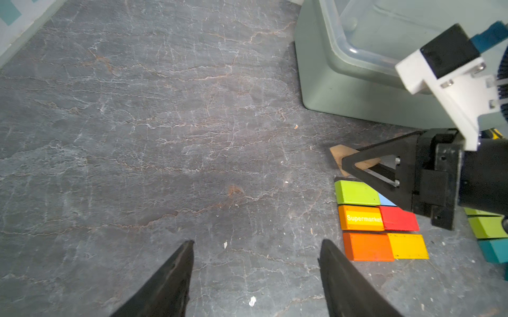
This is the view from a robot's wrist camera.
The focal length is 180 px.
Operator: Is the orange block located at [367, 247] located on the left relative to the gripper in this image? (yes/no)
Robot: no
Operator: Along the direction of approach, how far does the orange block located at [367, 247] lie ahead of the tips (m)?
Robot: 0.088 m
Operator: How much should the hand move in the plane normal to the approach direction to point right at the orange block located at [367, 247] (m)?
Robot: right by 0.142 m, down by 0.113 m
